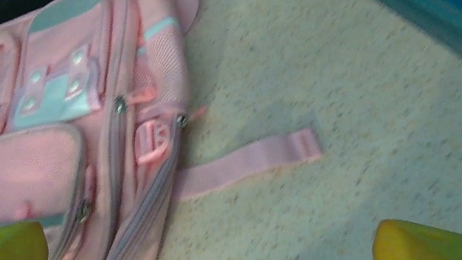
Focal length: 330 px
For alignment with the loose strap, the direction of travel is right.
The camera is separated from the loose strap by 27 centimetres.
